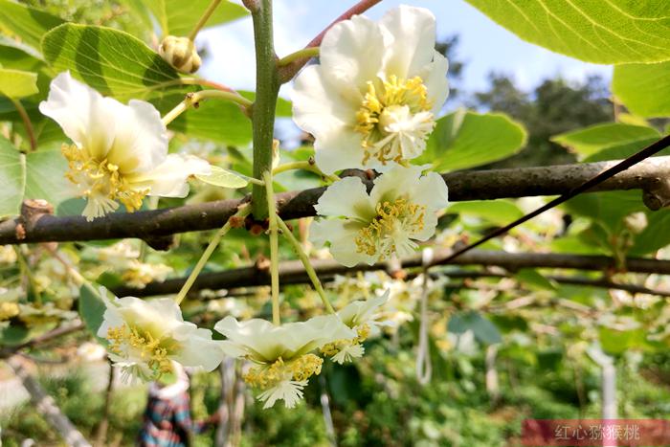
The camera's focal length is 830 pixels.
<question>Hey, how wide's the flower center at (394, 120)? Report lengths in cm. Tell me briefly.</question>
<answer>Approximately 2.3 cm.</answer>
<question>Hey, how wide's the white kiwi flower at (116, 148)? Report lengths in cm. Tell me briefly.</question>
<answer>Approximately 5.3 cm.</answer>
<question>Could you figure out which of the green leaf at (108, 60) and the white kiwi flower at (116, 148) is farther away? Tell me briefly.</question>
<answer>Probably the green leaf.</answer>
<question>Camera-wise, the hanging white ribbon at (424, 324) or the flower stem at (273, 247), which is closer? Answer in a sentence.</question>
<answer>I'd say the flower stem.</answer>
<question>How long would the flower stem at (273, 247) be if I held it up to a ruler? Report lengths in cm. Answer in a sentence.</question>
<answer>I'd say 5.0 cm.</answer>
